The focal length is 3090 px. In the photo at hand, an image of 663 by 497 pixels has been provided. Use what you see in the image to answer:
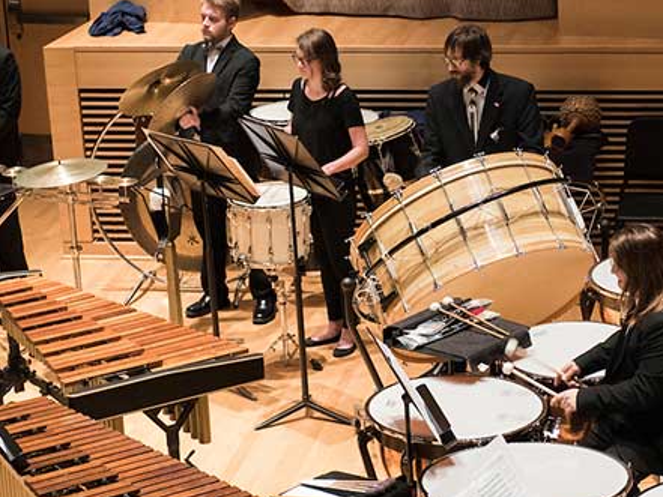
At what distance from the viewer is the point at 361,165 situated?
43.1ft

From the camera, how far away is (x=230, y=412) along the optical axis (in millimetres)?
12115

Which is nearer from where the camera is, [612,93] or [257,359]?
[257,359]

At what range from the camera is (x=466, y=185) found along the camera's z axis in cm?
1044

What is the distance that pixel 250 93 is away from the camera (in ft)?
43.3

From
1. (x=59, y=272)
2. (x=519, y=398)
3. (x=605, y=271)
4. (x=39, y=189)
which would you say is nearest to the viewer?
(x=519, y=398)

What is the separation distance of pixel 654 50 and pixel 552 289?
3597mm

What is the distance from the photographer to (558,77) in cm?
1418

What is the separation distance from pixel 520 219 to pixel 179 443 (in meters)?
1.72

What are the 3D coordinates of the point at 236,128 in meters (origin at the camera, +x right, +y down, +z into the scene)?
(-0.41, -0.52, 13.35)

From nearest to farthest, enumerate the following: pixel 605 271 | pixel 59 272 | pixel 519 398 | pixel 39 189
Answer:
pixel 519 398
pixel 605 271
pixel 39 189
pixel 59 272

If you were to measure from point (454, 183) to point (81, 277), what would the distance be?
5027mm

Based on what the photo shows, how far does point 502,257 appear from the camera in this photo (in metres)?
10.2

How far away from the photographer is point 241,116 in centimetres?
1321

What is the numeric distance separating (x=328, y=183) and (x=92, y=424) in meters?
1.92

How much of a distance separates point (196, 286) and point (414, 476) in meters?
6.42

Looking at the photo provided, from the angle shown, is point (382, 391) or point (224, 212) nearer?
point (382, 391)

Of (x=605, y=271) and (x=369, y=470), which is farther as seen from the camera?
(x=605, y=271)

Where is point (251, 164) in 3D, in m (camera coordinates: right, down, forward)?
(-0.35, -0.37, 13.74)

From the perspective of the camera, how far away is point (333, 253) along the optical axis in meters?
12.7

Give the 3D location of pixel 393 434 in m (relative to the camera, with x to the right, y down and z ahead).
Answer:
(0.17, 0.51, 8.47)

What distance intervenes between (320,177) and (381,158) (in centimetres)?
233

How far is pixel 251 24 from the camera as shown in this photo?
616 inches
